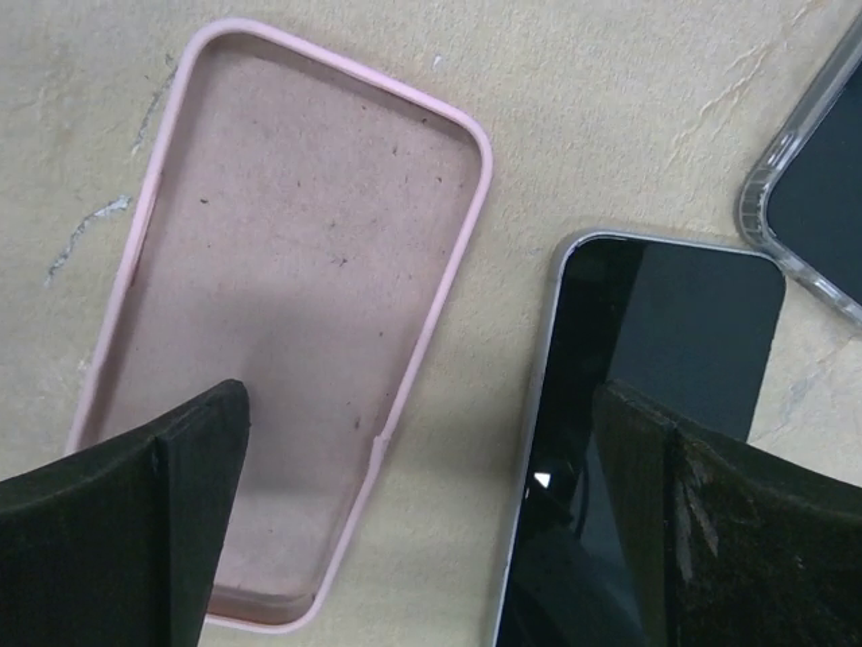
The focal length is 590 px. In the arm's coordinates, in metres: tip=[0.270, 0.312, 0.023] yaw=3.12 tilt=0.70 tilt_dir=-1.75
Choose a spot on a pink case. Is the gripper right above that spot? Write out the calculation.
Pink case: at (318, 171)
Spot straight below the gripper: (414, 376)
Gap right in the picture ≈ -0.024 m
Gap up in the picture ≈ 0.055 m
Picture right, in the arm's axes = (cos(yaw), sin(yaw)) = (cos(3.12), sin(3.12)) = (-1.000, 0.022)
Picture up, in the arm's axes = (-sin(yaw), cos(yaw)) = (-0.022, -1.000)
Move = gap right * picture right + gap up * picture up = -0.024 * (-1.000, 0.022) + 0.055 * (-0.022, -1.000) = (0.023, -0.056) m
New position = tip + move = (0.270, 0.312) + (0.023, -0.056) = (0.293, 0.256) m
Distance to move = sqrt(0.023^2 + (-0.056)^2) = 0.061 m
Lined up (within 0.02 m)? 0.061 >= 0.02, so no
